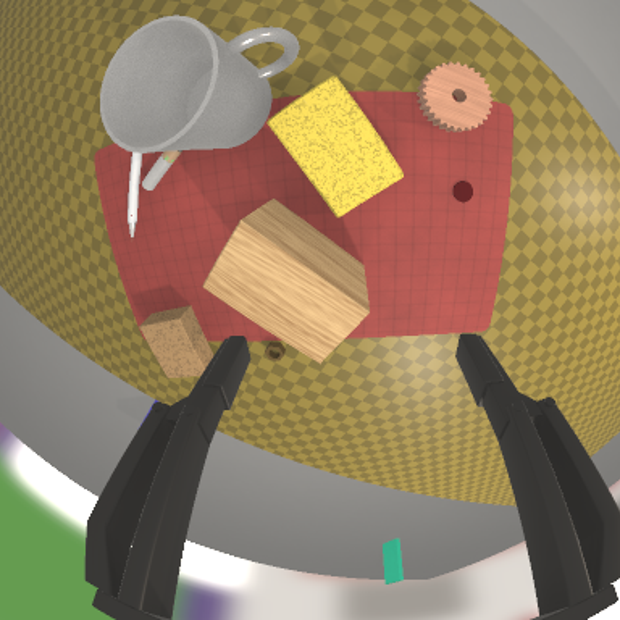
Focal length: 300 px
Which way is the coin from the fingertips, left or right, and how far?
Right: 9.9 cm.
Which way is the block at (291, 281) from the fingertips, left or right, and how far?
Left: 3.9 cm.
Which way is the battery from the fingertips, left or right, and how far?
Left: 17.3 cm.
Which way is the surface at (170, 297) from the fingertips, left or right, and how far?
Left: 20.2 cm.
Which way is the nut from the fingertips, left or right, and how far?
Left: 8.7 cm.
